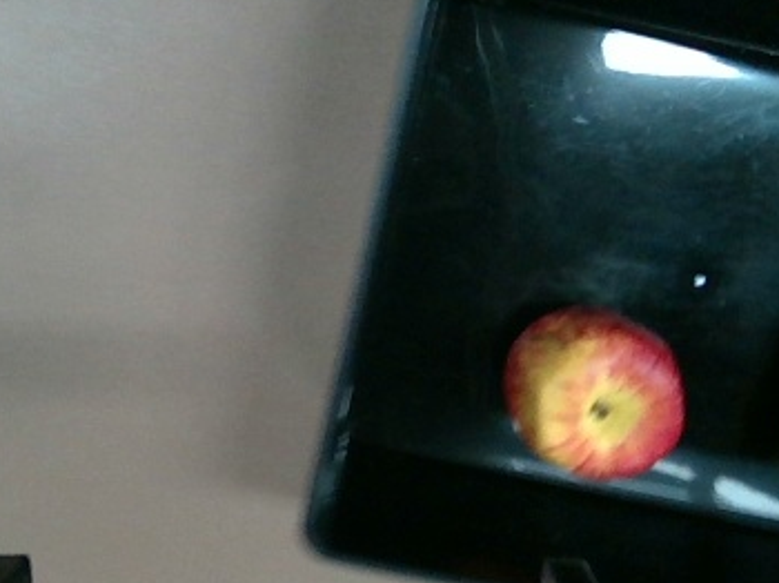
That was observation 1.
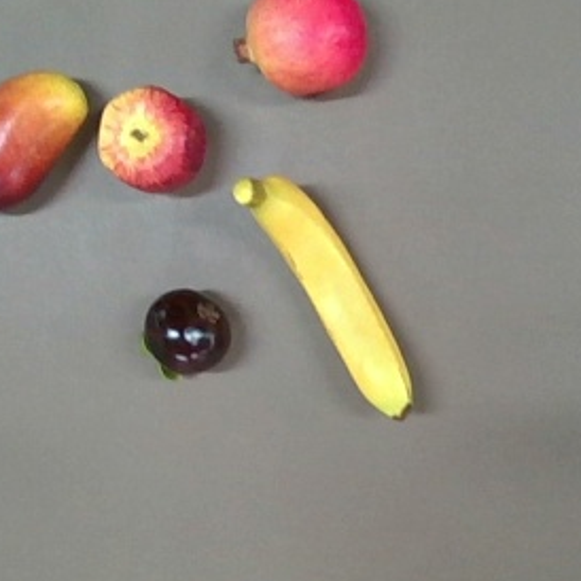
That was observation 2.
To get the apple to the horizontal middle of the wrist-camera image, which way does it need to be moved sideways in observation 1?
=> left
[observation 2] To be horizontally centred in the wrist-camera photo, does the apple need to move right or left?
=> right
